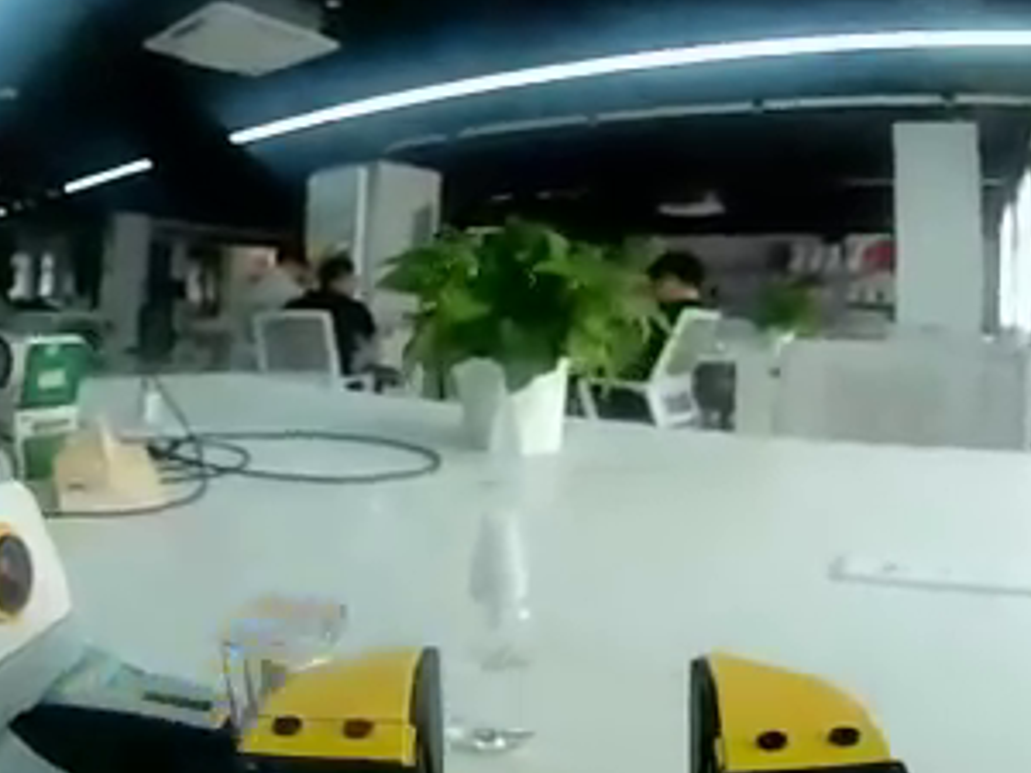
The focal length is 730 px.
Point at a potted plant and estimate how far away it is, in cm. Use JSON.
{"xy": [527, 307], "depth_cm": 89.7}
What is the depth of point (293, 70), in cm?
415.1
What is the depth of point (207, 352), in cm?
488.1
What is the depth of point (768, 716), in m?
0.08
